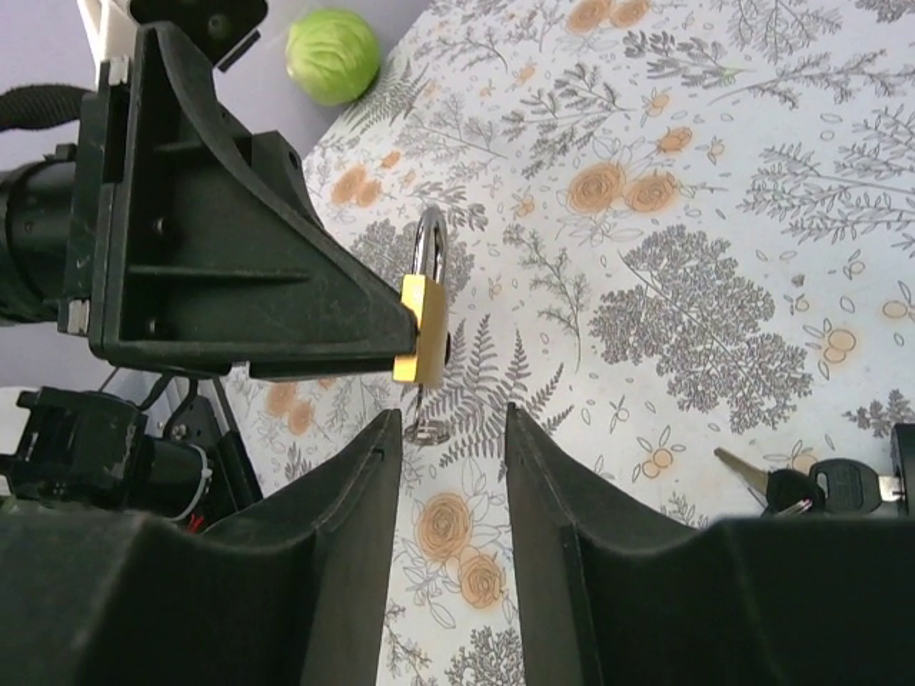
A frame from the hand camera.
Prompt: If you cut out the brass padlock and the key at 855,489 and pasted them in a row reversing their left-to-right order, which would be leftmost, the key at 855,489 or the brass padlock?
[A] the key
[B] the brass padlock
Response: [A] the key

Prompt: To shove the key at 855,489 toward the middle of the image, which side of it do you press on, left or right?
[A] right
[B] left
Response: [A] right

